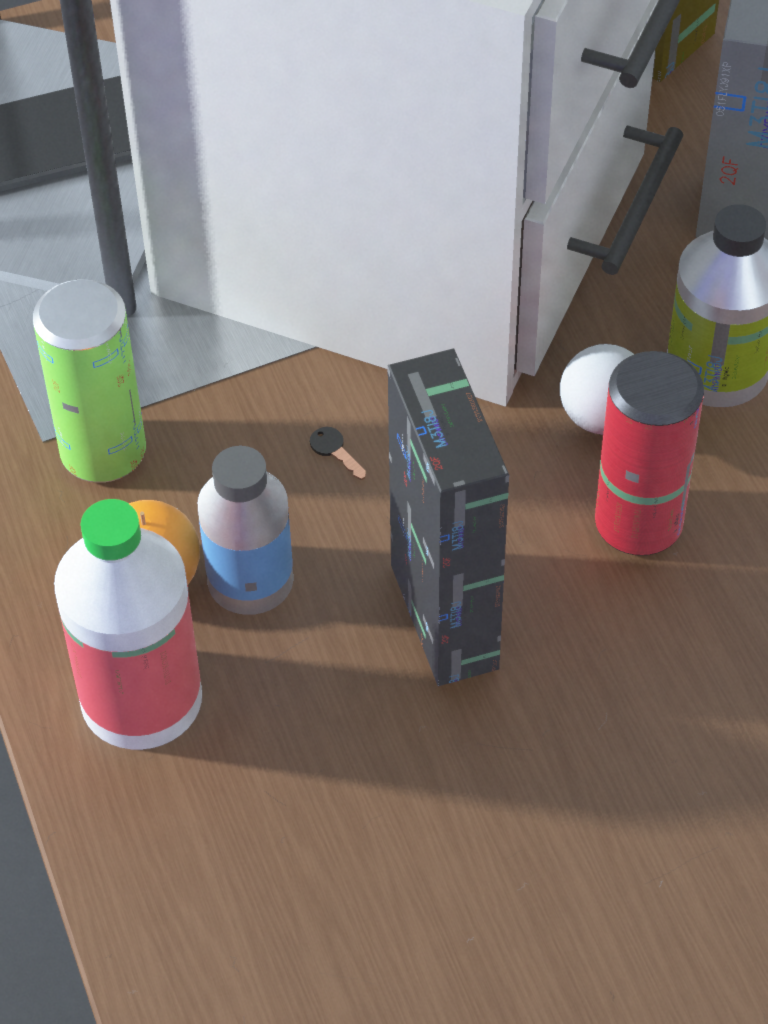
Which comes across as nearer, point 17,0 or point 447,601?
point 447,601

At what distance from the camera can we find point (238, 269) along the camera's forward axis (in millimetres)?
1473

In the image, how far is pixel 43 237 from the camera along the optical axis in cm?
154.7

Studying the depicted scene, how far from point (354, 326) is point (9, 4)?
1.267m

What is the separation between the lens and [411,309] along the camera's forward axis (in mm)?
1435

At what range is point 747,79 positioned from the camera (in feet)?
4.708

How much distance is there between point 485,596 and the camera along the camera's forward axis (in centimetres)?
129.2

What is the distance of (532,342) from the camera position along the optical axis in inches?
56.81

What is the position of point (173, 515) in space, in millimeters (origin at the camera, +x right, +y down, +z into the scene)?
(-122, 2, 1365)

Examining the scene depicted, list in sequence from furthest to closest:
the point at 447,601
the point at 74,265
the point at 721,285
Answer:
the point at 74,265, the point at 721,285, the point at 447,601

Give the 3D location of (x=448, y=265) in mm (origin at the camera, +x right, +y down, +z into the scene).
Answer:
(38, -145, 1389)

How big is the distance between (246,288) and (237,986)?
1.506 feet

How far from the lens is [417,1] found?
1234 mm

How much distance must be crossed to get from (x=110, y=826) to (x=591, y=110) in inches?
19.61

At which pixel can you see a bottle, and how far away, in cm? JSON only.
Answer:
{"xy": [245, 533], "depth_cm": 132.1}

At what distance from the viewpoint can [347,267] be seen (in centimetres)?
142.8

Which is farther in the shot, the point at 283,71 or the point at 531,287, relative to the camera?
the point at 531,287

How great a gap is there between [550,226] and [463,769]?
0.320 meters
